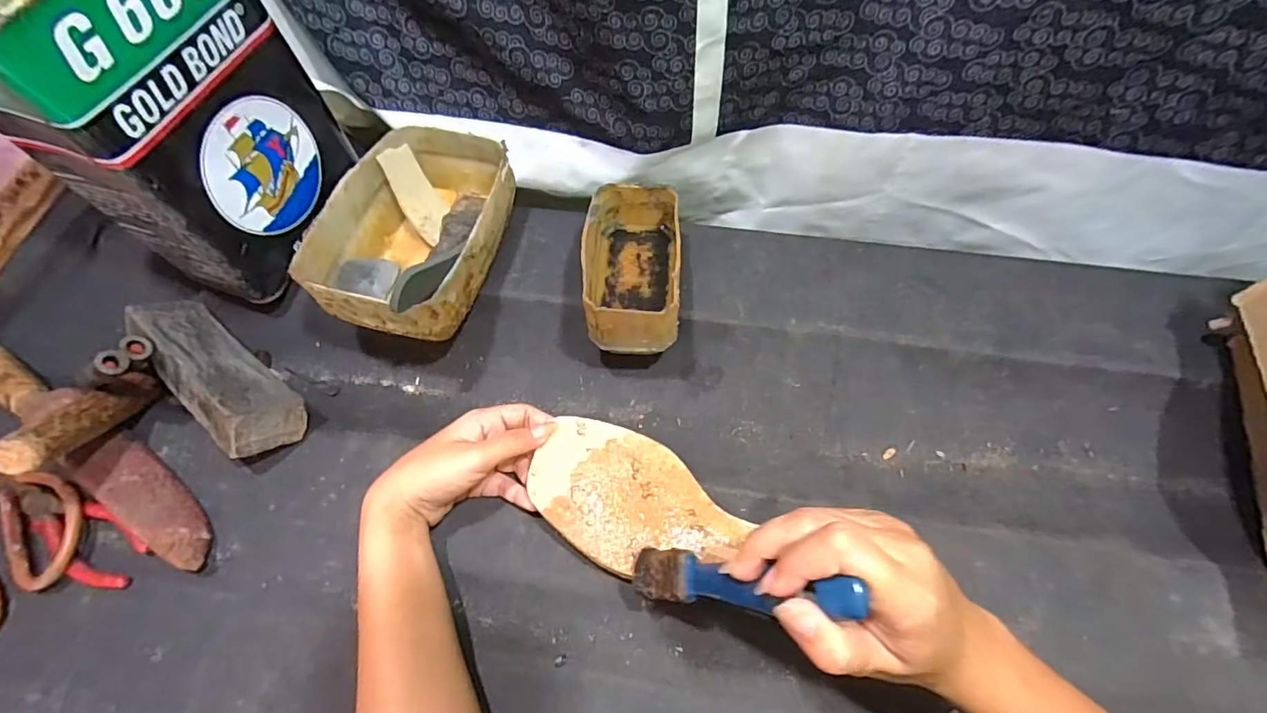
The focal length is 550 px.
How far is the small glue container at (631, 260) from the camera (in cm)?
43.5
